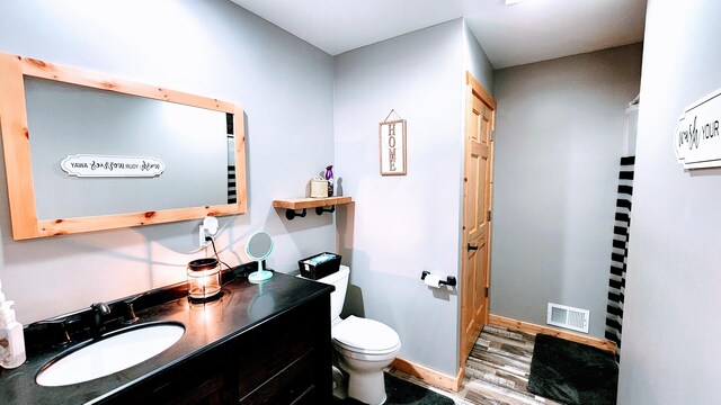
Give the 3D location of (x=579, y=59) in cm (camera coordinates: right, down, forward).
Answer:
(178, -117, 236)

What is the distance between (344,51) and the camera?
2.27 meters

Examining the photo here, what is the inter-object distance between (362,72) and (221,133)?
1177 millimetres

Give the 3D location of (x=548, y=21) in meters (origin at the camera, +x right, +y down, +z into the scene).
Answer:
(1.21, -1.16, 1.87)

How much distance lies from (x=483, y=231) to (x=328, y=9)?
6.83ft

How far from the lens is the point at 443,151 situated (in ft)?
6.32

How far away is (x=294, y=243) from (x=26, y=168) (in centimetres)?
133

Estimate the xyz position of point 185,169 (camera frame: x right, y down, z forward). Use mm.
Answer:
(-862, -164, 1432)

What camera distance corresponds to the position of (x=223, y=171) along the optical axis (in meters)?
1.59

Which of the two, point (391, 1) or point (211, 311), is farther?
point (391, 1)

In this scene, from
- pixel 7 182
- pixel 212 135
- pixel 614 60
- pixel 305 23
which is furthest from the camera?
pixel 614 60

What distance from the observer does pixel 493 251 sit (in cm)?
283

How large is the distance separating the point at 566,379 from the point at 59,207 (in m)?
3.01

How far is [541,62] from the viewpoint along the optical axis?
2502mm

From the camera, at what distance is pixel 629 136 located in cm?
219

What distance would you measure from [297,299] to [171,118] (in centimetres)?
104

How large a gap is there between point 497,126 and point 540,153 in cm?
44

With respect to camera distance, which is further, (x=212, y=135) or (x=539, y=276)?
(x=539, y=276)

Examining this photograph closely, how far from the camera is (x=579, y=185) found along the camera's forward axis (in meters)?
2.44

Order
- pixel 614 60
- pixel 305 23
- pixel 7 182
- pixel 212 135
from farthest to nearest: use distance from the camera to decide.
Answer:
pixel 614 60 → pixel 305 23 → pixel 212 135 → pixel 7 182

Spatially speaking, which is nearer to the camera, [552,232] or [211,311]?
[211,311]

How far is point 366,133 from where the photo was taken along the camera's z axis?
222cm

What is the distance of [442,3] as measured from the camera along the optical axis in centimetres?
167
